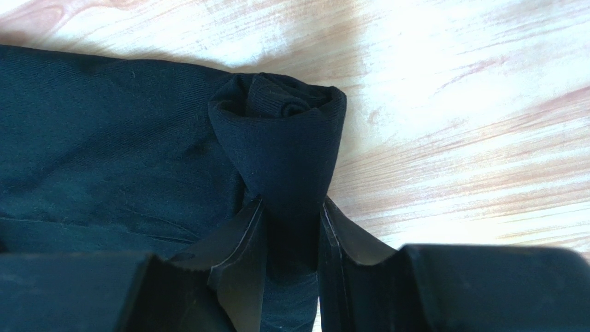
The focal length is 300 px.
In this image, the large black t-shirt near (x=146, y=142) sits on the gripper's left.
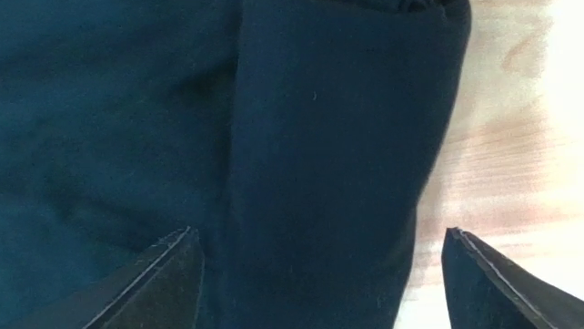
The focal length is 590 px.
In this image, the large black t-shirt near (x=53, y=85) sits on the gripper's left.
